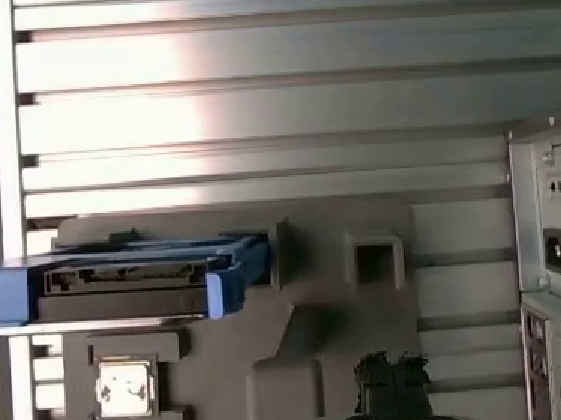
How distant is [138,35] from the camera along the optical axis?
0.382 meters

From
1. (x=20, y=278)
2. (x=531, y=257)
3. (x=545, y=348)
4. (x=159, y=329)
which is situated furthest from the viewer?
(x=159, y=329)

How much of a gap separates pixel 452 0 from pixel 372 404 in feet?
0.982

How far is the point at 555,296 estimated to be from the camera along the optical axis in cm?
32.6

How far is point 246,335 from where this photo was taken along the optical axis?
37.3cm

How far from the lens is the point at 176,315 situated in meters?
0.226

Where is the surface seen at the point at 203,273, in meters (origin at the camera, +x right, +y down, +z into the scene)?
(-0.028, 0.023, 0.224)

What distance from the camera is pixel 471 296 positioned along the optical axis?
1.200 feet

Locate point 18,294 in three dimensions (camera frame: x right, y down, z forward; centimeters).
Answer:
(-9.3, 3.0, 22.7)

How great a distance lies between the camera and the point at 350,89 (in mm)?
370

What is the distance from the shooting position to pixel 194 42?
1.241 ft

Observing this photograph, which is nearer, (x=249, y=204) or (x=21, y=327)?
(x=21, y=327)

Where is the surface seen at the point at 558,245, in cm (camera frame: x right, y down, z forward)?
(15.6, 2.0, 31.8)

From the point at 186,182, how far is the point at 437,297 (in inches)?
6.81

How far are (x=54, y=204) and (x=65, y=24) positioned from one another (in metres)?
0.114

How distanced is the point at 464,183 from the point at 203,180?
164 mm

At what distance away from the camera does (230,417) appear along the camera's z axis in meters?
0.375

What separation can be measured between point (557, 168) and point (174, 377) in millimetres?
257

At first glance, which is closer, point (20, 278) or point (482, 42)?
point (20, 278)

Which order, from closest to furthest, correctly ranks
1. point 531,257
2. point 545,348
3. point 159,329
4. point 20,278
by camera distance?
1. point 20,278
2. point 545,348
3. point 531,257
4. point 159,329

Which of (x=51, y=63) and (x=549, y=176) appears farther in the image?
(x=51, y=63)

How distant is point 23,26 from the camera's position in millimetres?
389

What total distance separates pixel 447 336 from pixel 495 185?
0.100 metres
